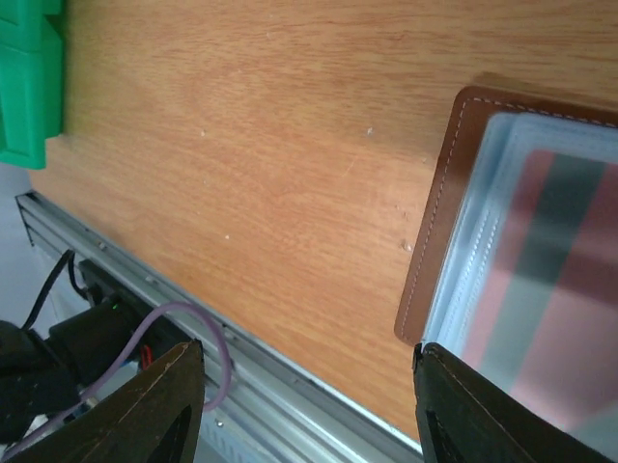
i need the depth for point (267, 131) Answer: That's 17.5 cm.
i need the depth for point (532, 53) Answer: That's 10.1 cm.
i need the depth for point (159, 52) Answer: That's 20.7 cm.
